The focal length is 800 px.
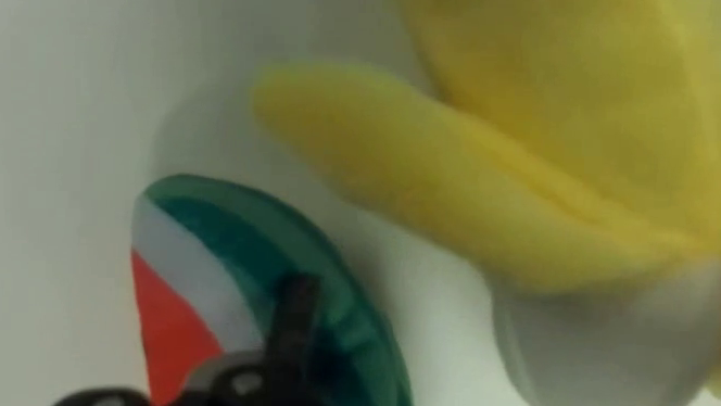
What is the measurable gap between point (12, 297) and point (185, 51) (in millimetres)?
74

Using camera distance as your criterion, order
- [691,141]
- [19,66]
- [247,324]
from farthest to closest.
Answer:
[19,66] > [247,324] > [691,141]

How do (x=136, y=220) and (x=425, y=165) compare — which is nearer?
(x=425, y=165)

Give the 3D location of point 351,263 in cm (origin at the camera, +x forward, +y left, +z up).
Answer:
(18.4, 0.2, -1.4)

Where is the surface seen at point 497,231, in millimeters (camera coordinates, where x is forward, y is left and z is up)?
(118, -20, -4)

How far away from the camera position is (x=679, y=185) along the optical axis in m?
0.112

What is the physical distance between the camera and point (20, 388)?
200mm

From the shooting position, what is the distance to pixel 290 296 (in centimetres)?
14.5

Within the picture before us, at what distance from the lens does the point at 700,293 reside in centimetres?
11.4

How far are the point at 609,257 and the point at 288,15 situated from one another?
9.0cm

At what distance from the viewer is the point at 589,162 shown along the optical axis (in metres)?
0.116

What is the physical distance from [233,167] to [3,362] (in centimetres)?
7.7

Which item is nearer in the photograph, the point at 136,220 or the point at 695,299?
the point at 695,299

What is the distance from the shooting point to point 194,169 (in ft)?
0.595

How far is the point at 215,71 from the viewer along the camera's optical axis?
0.574 ft

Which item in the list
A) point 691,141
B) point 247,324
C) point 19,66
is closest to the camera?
point 691,141

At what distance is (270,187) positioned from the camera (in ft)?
0.592

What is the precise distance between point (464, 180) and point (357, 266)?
69 mm

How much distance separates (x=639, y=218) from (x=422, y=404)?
93 mm

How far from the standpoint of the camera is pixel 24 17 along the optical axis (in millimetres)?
175

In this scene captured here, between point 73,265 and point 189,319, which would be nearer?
point 189,319

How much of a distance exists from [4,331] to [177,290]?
0.062 m

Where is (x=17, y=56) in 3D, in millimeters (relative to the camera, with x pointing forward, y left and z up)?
(178, 75, 32)
